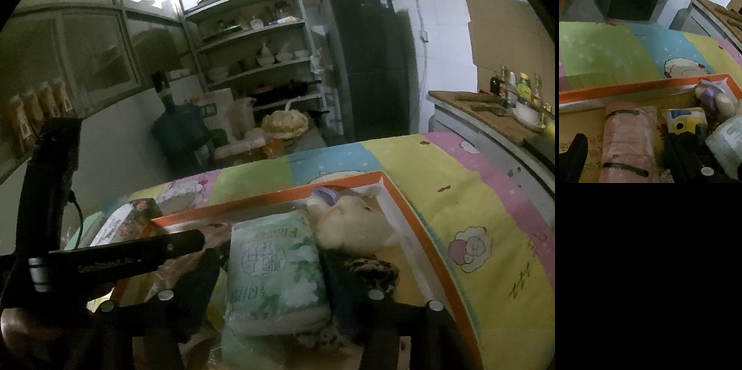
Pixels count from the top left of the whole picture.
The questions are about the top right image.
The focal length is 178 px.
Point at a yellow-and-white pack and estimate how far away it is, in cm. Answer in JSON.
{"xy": [682, 120], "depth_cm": 16.7}
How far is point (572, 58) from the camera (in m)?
0.217
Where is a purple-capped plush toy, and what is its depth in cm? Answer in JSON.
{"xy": [715, 96], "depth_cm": 19.0}
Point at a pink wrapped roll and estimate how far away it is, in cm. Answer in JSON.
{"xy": [627, 167], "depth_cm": 11.3}
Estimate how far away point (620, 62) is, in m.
0.240
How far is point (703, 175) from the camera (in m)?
0.072
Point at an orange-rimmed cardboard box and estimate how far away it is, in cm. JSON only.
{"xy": [583, 93], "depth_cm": 15.0}
